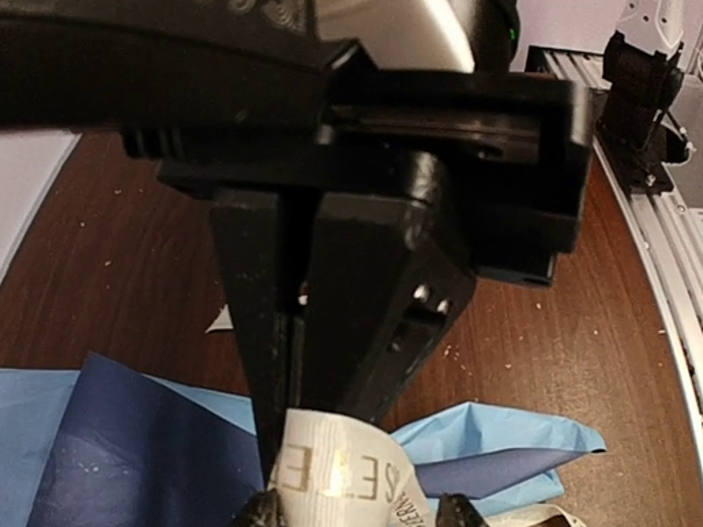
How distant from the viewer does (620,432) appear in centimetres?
29.1

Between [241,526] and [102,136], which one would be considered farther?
[102,136]

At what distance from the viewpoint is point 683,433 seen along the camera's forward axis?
11.07 inches

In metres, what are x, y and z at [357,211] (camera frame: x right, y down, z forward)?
(0.001, -0.009, 0.081)

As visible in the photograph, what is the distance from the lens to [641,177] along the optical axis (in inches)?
17.07

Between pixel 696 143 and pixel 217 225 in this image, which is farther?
pixel 696 143

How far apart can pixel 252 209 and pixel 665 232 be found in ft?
1.531

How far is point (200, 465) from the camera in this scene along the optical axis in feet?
0.658

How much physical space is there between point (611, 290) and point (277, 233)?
0.371 metres

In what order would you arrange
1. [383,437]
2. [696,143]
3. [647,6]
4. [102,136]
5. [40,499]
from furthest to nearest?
[102,136] > [696,143] > [647,6] > [40,499] > [383,437]

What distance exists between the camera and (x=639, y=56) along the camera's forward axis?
1.203 ft

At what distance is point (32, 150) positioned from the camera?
52.3cm

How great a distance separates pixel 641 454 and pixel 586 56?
23.65 inches

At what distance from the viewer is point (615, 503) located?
26.1 cm

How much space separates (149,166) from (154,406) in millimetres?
408

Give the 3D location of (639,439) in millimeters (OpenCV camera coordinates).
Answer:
(221, 133, 286)

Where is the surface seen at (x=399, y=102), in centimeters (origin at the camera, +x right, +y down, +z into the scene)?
(0.9, -3.1, 8.5)

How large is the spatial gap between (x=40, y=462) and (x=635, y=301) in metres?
0.470

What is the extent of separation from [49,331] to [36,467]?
0.751ft

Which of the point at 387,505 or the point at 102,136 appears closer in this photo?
the point at 387,505

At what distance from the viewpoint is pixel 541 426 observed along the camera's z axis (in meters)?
0.251

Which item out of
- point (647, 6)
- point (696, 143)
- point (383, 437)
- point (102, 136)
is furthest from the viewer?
point (102, 136)

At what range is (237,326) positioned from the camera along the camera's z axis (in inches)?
3.84
